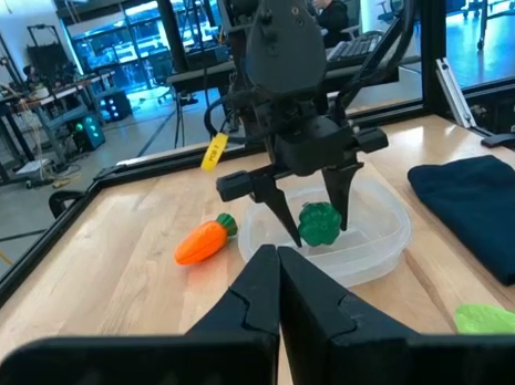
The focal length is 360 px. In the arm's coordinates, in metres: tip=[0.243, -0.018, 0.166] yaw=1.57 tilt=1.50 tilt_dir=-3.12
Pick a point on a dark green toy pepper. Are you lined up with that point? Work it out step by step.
Dark green toy pepper: at (319, 217)
Spot straight below the gripper: below the image
Offset right in the image: about 0.039 m
Offset up in the image: about 0.253 m
Image right, in the arm's axes = (cos(yaw), sin(yaw)) = (cos(1.57), sin(1.57)) = (0.001, 1.000)
Image up, in the arm's axes = (-sin(yaw), cos(yaw)) = (-1.000, 0.001)
Move = offset right * image right + offset up * image up = 0.039 * (0.001, 1.000) + 0.253 * (-1.000, 0.001) = (-0.253, 0.039) m
New position = tip + move = (0.243, -0.018) + (-0.253, 0.039) = (-0.010, 0.021) m
Length of the move = sqrt((-0.253)^2 + 0.039^2) = 0.256 m
Lined up (within 0.02 m)? 0.256 >= 0.02, so no
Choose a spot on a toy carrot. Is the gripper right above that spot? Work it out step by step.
Toy carrot: at (206, 239)
Spot straight below the gripper: below the image
Offset right in the image: about -0.097 m
Offset up in the image: about 0.294 m
Image right, in the arm's axes = (cos(yaw), sin(yaw)) = (cos(1.57), sin(1.57)) = (0.001, 1.000)
Image up, in the arm's axes = (-sin(yaw), cos(yaw)) = (-1.000, 0.001)
Move = offset right * image right + offset up * image up = -0.097 * (0.001, 1.000) + 0.294 * (-1.000, 0.001) = (-0.294, -0.097) m
New position = tip + move = (0.243, -0.018) + (-0.294, -0.097) = (-0.051, -0.115) m
Length of the move = sqrt((-0.294)^2 + (-0.097)^2) = 0.310 m
Lined up (within 0.02 m)? 0.310 >= 0.02, so no
